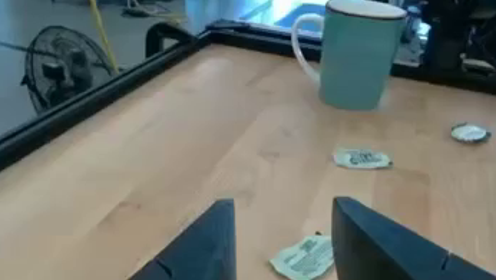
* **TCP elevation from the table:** 158 mm
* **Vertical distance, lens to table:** 223 mm
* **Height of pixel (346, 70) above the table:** 49 mm
